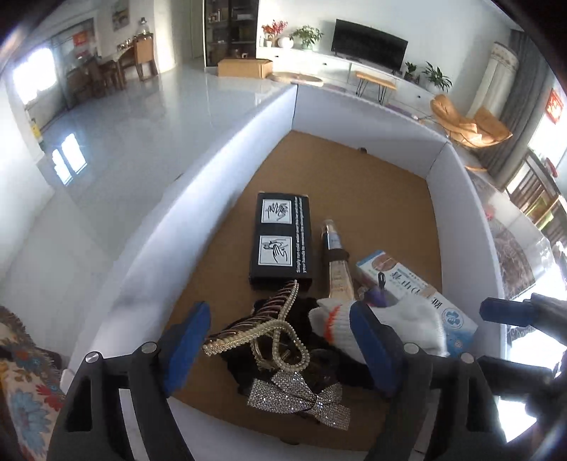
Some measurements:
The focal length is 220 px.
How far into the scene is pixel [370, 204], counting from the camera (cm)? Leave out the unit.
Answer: 26.5
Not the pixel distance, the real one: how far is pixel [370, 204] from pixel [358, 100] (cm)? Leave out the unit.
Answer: 17.7
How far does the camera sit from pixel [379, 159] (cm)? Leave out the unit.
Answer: 32.6
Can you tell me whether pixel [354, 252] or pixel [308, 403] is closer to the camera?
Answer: pixel [308, 403]
